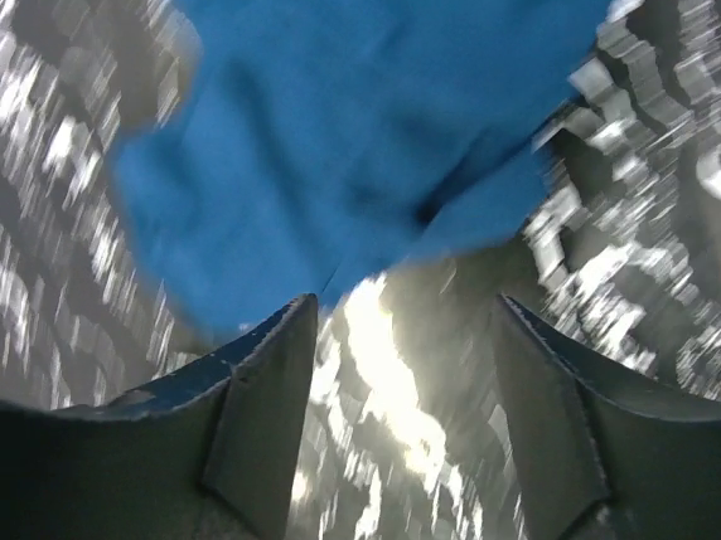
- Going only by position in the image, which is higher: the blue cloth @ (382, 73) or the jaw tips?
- the blue cloth @ (382, 73)
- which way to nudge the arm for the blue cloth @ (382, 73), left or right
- left
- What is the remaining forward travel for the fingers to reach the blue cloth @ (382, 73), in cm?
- 14.0 centimeters
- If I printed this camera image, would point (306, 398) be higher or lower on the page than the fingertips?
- lower
